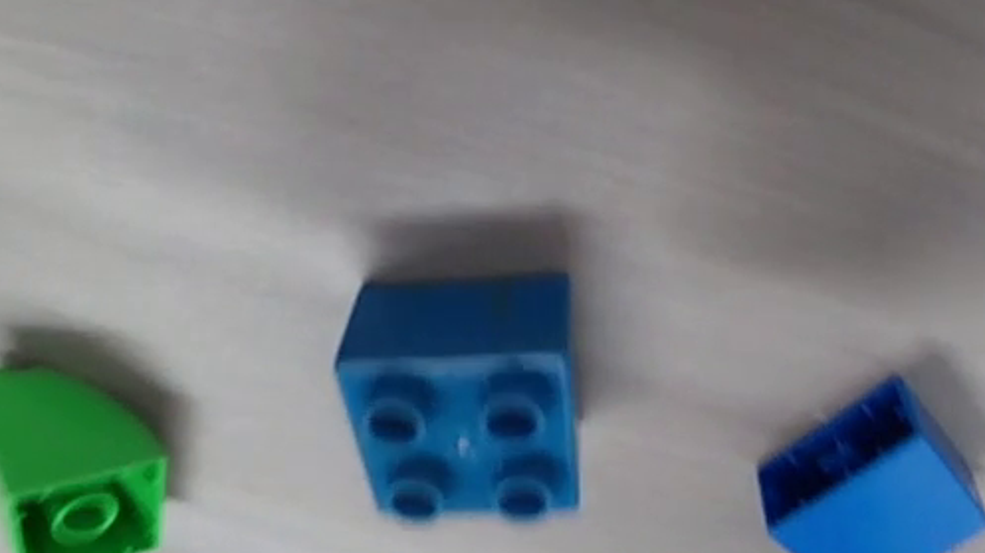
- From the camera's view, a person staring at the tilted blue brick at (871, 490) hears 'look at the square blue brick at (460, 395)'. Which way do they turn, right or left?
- left
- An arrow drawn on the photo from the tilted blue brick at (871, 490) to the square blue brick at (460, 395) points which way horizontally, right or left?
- left
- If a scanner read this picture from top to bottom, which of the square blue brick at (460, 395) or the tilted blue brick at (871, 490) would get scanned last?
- the tilted blue brick
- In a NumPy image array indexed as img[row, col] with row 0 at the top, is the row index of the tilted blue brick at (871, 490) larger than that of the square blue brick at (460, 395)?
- yes
